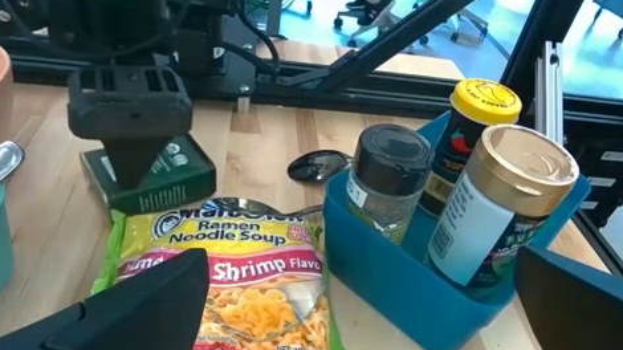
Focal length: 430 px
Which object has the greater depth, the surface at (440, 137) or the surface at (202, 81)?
surface at (202, 81)
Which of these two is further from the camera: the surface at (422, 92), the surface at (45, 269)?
surface at (422, 92)
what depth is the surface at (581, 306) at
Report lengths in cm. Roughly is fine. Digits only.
8
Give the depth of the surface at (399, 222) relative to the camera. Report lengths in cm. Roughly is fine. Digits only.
26
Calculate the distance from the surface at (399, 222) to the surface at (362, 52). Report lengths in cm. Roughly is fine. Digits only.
25
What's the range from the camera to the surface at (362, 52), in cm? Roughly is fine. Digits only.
45
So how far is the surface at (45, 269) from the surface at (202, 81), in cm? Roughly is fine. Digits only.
24
